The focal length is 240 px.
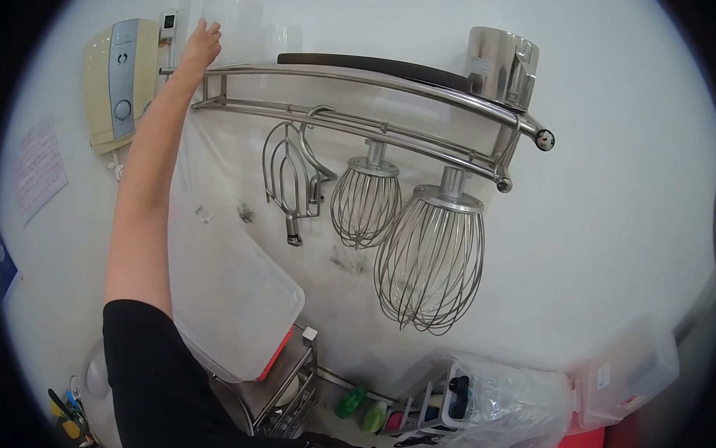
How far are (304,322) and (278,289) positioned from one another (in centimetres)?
65.4

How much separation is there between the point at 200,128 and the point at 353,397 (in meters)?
1.363

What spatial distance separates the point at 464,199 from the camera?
385 millimetres

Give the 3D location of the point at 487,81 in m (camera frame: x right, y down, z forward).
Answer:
(0.183, -0.206, 0.265)

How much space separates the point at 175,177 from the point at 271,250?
454 millimetres

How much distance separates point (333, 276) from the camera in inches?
30.38

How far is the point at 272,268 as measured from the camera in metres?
0.483

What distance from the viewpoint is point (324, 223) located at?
66.9cm

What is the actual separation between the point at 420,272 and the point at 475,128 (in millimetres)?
324

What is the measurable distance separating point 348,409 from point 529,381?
0.989 meters

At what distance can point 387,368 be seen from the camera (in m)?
0.979

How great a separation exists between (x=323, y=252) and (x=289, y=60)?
544mm

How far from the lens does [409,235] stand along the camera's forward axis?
477 millimetres

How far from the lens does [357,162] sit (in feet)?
1.439

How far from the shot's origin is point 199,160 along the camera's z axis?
643mm

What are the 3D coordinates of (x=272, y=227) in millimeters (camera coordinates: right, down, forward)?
(-290, 11, 781)

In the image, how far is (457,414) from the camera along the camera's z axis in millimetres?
430

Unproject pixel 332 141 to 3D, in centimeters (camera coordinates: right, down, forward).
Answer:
(-6.1, -19.4, 54.3)
